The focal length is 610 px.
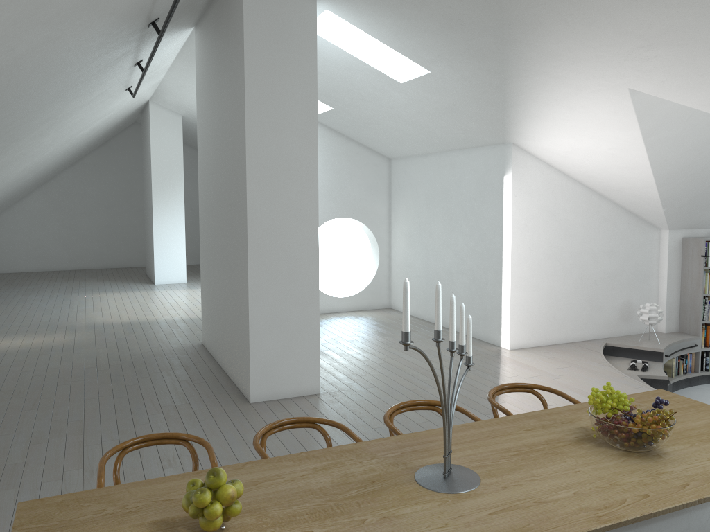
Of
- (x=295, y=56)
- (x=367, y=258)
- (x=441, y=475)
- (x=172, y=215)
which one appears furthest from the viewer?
(x=367, y=258)

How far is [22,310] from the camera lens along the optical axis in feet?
35.3

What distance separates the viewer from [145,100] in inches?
521

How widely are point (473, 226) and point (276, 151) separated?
3.64 metres

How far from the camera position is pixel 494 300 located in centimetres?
809

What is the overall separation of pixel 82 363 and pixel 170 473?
3527mm

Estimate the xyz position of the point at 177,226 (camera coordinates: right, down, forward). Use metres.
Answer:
(-4.07, -0.48, 14.11)

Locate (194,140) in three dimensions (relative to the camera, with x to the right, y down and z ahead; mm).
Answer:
(-4356, -2915, 16680)

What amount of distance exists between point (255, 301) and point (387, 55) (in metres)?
3.25

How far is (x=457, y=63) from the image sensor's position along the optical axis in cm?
604

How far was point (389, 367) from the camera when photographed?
23.1ft

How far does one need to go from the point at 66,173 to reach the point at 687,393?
15536 mm

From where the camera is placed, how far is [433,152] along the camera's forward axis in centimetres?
927

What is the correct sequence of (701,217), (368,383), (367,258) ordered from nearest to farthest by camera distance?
(368,383) < (701,217) < (367,258)

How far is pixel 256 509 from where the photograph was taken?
2238 mm

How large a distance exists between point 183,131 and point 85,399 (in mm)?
11106

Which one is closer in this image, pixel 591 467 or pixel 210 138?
pixel 591 467

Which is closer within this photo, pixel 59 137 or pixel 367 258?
pixel 59 137

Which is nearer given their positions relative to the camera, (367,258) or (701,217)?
(701,217)

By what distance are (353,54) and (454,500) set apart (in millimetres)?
5517

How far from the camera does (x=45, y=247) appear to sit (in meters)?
16.7

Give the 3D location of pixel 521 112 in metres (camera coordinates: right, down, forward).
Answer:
(1.79, -1.46, 6.63)

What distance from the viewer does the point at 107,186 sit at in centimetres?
1724
